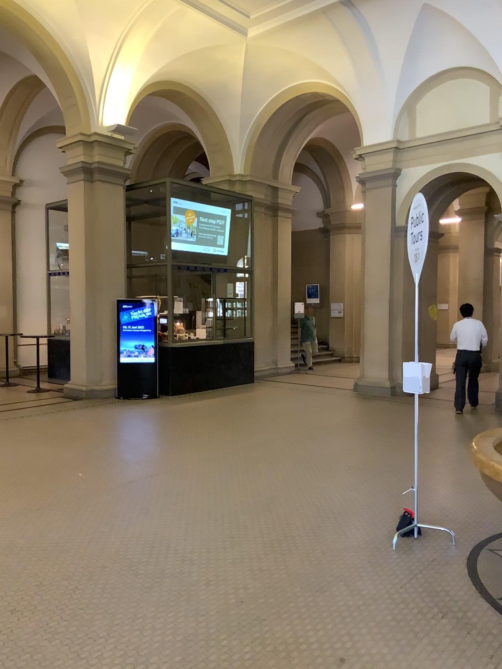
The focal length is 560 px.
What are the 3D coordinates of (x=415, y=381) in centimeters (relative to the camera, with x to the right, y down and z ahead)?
(117, 38, 392)

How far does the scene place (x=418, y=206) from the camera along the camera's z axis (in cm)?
397

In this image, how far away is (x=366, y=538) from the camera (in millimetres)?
3912

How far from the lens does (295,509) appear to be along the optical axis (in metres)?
4.47

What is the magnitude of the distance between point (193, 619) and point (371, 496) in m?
2.23

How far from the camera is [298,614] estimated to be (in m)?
2.98

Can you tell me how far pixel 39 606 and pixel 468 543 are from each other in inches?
110

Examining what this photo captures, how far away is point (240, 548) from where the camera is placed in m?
3.76

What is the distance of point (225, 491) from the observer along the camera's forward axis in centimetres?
489

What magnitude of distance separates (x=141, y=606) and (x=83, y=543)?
3.10ft

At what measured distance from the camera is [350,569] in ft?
11.4

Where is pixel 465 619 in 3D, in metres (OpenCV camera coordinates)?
(1.14, 1.55, 2.94)

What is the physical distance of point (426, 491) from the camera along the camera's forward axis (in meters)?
4.90

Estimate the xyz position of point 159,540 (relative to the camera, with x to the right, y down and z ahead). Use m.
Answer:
(-0.63, 1.49, 3.89)

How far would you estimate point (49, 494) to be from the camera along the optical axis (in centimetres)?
476
